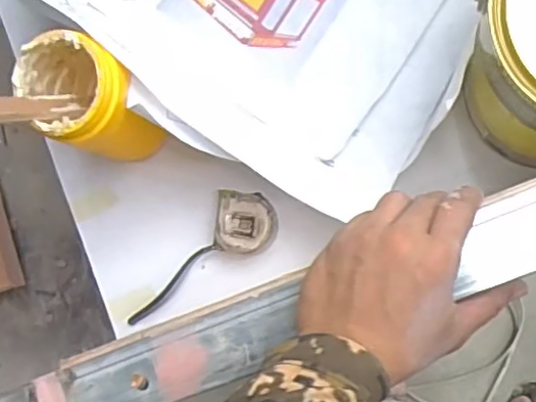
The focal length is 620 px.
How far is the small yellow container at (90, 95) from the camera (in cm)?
58.3
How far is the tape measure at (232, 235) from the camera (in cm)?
63.4
